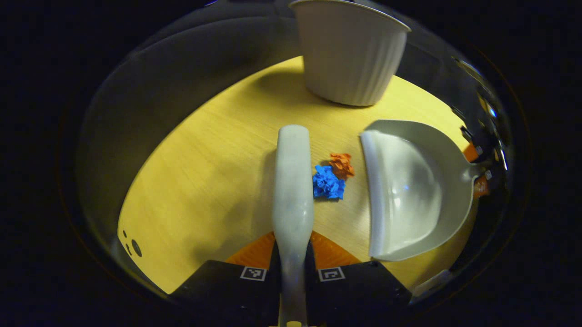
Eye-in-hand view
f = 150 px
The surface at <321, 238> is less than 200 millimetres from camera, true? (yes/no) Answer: Yes
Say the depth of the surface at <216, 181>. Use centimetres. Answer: 17.9 centimetres, roughly.
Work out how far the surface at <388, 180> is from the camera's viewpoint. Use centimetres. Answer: Looks like 15.5 centimetres.
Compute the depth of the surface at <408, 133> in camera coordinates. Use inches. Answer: The depth is 6.6 inches.
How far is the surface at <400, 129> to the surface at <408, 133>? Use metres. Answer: I get 0.017 metres.
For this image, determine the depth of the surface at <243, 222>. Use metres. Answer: The camera is 0.152 metres from the surface at <243, 222>.
